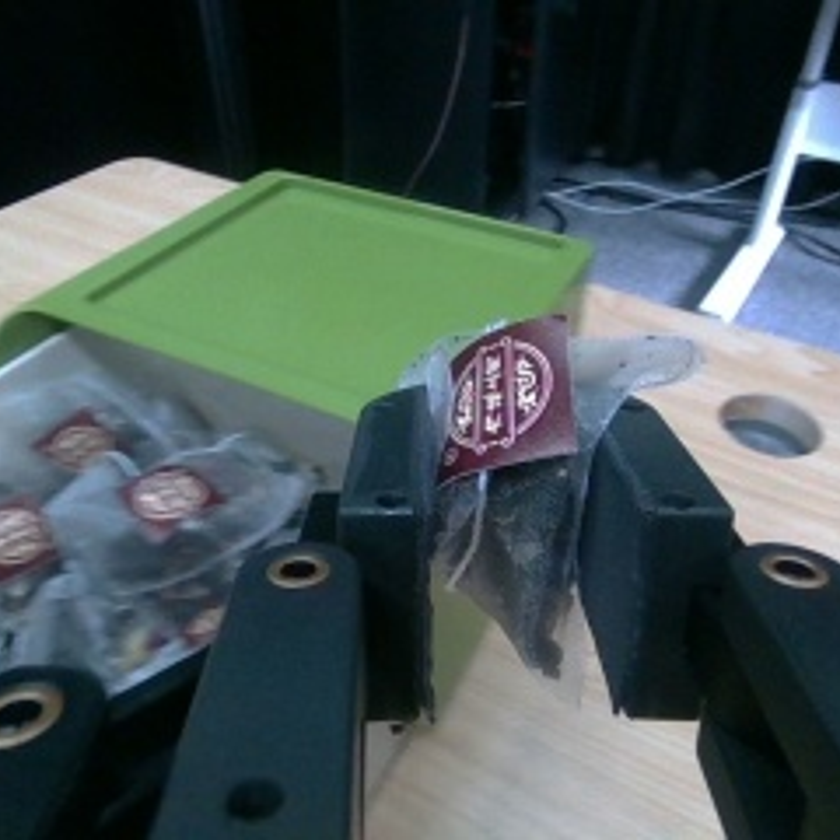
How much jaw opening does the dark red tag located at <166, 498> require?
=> ~1.7 centimetres
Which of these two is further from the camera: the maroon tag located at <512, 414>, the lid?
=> The lid
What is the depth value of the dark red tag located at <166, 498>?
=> ~17.8 centimetres
